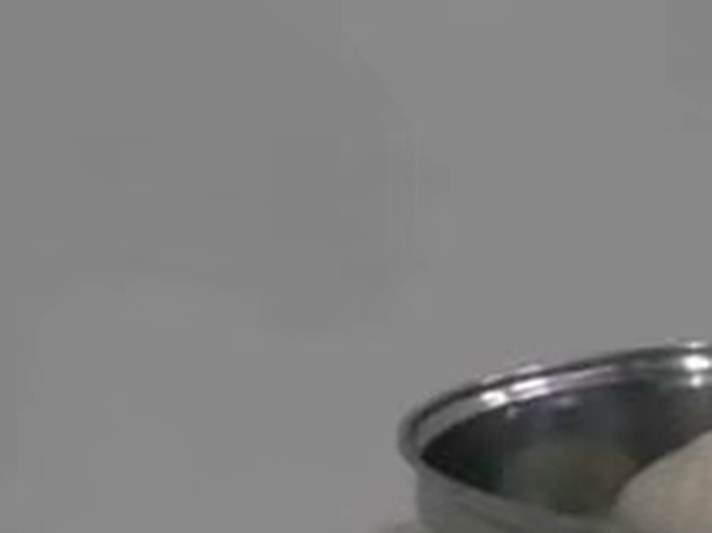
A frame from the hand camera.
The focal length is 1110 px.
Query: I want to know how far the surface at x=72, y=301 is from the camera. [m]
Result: roughly 0.629 metres
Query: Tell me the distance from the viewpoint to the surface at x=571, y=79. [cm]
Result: roughly 71.0 centimetres
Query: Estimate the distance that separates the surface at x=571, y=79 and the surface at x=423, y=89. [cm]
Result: roughly 9.3 centimetres
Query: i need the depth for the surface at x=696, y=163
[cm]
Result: roughly 74.0 centimetres
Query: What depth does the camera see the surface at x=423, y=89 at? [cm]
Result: roughly 68.2 centimetres
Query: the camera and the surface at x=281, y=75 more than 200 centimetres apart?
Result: no
